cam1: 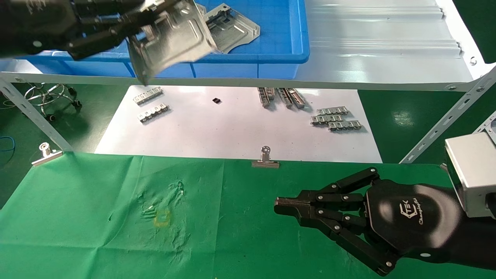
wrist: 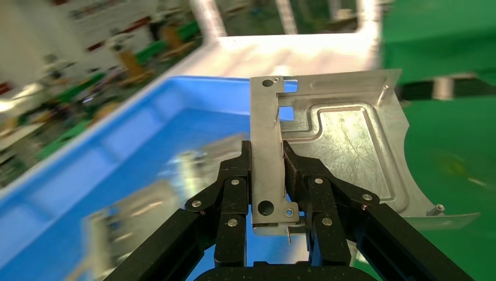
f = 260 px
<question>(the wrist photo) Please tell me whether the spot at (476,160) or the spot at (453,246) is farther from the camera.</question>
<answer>the spot at (476,160)</answer>
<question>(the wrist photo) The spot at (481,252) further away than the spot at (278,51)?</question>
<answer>no</answer>
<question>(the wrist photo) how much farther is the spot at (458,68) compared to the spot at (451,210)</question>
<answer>roughly 0.718 meters</answer>
